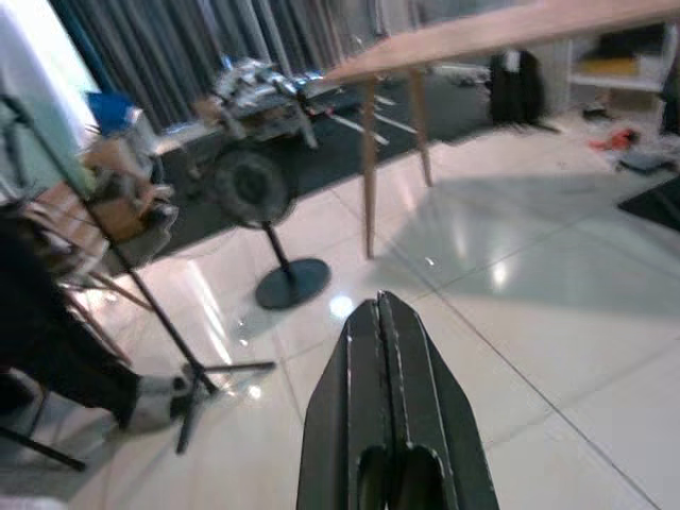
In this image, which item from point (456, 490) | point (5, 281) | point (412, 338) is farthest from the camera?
point (5, 281)

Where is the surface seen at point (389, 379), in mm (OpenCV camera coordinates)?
(8, 22, 76)

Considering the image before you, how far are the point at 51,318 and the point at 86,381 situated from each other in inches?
6.66

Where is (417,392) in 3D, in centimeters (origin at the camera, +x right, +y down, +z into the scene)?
(1.2, 2.4, 7.3)

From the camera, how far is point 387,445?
66mm

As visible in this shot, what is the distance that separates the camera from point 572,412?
0.83 meters

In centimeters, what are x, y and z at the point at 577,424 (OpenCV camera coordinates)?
(43.7, 32.6, 80.9)

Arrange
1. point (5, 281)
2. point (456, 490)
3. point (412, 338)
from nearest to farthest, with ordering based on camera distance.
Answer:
point (456, 490) → point (412, 338) → point (5, 281)

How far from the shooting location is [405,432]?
0.07m

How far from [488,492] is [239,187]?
1284 mm

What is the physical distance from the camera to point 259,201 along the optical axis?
129.0cm

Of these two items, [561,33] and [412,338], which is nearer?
[412,338]

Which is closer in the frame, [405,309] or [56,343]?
[405,309]

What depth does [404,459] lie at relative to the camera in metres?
0.07

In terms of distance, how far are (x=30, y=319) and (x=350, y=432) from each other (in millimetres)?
1033

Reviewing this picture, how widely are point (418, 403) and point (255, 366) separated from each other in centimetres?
113.1

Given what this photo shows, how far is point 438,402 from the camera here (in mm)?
73

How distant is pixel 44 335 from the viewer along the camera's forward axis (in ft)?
2.94

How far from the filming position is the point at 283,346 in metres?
1.21

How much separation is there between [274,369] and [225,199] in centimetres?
50.8

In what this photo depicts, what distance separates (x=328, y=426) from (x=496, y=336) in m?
1.05

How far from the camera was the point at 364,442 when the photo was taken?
66 mm

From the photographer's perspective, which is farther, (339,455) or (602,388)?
(602,388)
